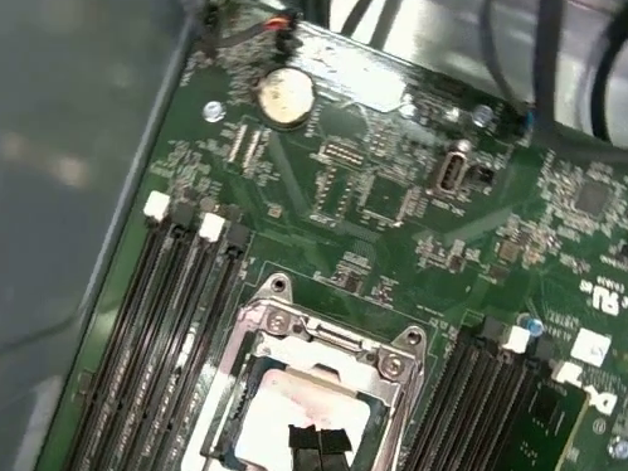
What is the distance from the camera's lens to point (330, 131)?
0.630ft

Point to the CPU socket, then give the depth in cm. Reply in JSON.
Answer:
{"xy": [322, 340], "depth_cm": 18.7}

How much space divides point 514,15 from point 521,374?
0.470 feet

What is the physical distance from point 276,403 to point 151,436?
0.052m

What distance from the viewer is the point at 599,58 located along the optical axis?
8.16 inches

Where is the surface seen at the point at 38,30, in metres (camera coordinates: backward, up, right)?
(-0.100, 0.042, -0.056)

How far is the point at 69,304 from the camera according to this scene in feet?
0.557

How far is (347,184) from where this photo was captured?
193 millimetres

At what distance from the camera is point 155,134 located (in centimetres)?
18.7

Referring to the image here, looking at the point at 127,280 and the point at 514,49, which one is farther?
the point at 514,49

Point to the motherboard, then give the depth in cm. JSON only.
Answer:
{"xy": [392, 203], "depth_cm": 19.4}

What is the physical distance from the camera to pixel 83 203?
0.501 ft

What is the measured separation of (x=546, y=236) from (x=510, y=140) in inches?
1.56

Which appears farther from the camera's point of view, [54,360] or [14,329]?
[54,360]

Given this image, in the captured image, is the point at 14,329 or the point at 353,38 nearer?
the point at 14,329

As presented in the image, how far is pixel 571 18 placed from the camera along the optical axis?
0.210 meters

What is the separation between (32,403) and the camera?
0.174 meters

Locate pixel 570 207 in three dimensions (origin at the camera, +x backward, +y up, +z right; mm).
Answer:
(-197, 11, 99)

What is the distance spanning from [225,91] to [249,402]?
0.388ft
